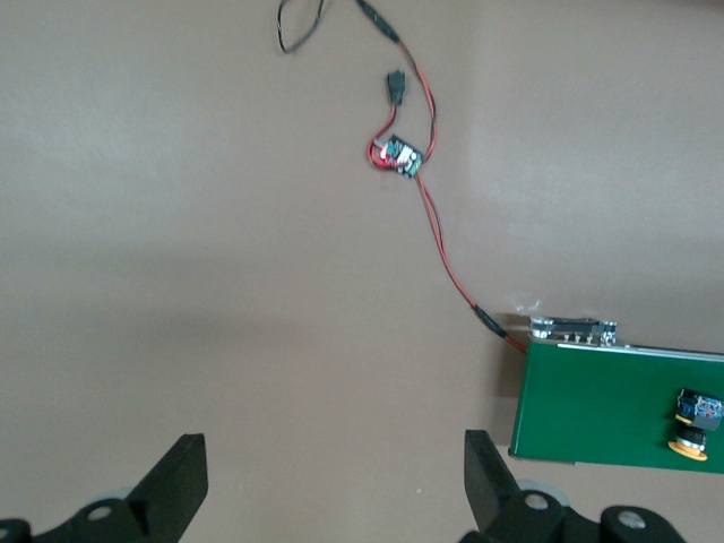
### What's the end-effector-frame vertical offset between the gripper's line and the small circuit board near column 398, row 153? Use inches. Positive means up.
+7.1

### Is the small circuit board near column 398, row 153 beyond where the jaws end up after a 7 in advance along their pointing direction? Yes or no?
Yes.

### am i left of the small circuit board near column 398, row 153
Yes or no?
Yes.

